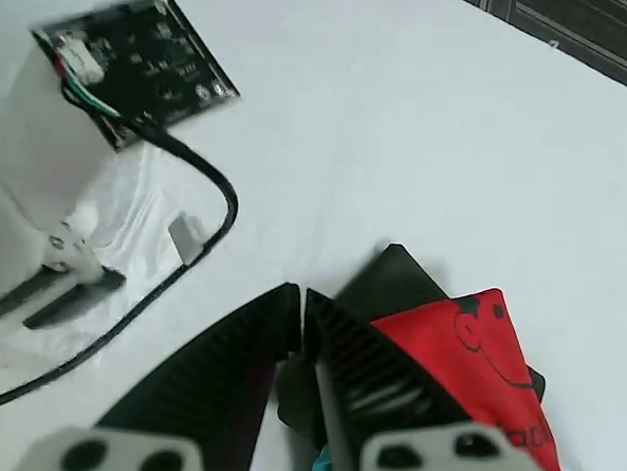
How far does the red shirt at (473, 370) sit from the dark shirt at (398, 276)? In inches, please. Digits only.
3.3
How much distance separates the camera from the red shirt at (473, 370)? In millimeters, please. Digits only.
296
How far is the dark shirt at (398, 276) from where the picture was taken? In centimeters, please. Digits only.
34.9
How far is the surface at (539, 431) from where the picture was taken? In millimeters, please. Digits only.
304
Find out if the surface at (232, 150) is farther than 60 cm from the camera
no
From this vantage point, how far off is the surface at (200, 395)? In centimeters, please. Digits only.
9.2
